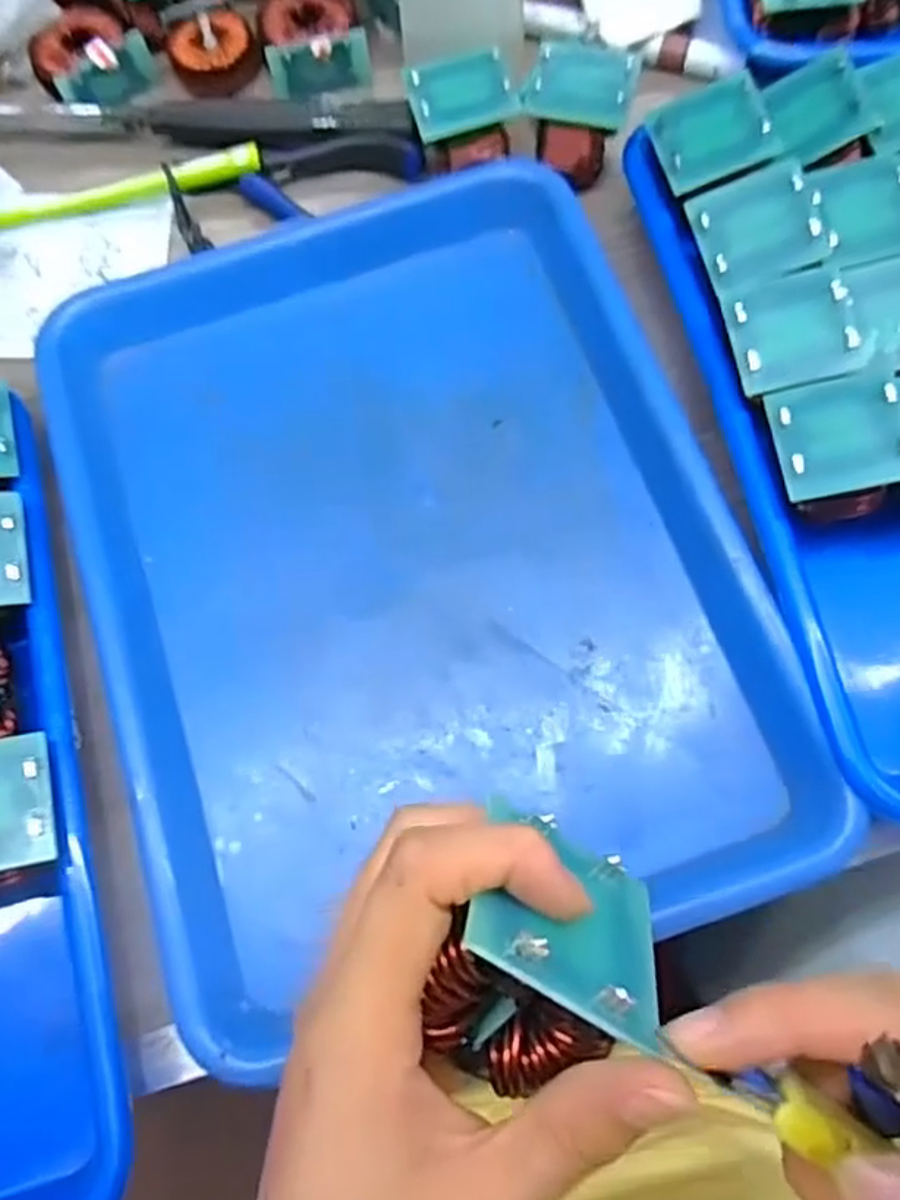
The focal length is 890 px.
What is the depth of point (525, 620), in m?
0.337
